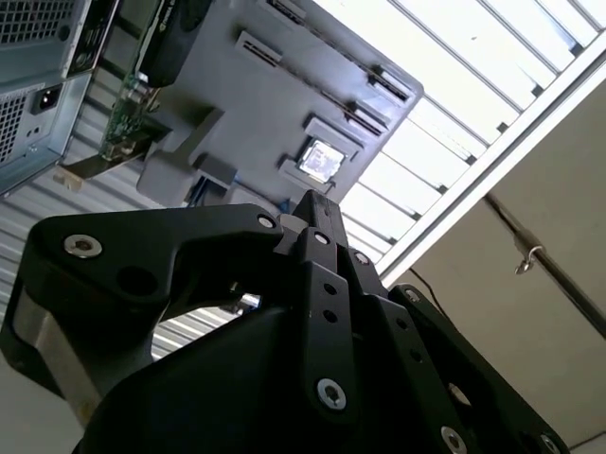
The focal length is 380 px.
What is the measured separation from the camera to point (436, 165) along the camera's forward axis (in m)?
0.37

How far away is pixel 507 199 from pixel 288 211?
1.19 metres

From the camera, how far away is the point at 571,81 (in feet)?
1.09

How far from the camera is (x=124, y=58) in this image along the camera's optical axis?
32.6cm

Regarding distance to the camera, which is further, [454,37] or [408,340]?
[454,37]

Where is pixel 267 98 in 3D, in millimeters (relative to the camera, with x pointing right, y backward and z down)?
(-31, -335, -114)

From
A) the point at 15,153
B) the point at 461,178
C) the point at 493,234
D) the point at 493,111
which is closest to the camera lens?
the point at 15,153

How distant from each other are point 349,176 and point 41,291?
12.85 inches

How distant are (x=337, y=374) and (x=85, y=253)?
0.05 m

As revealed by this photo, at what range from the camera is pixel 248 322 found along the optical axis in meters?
0.08

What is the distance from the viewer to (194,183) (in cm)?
33.6

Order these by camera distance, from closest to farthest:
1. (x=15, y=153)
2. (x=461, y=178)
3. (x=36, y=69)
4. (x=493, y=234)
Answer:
(x=36, y=69)
(x=15, y=153)
(x=461, y=178)
(x=493, y=234)

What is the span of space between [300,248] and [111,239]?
0.175 ft

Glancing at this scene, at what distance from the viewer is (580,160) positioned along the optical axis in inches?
48.66

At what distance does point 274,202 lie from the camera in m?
0.39

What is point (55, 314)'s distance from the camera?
0.07 meters

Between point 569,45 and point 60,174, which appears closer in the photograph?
point 60,174

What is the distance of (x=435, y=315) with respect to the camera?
111 millimetres

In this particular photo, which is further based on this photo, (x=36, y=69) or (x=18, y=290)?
(x=36, y=69)

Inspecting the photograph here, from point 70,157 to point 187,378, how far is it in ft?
1.28

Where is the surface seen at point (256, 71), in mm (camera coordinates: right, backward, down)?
(-40, -323, -134)

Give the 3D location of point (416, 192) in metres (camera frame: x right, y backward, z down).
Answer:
(0.119, -0.391, -0.035)

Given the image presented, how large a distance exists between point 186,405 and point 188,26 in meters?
0.28
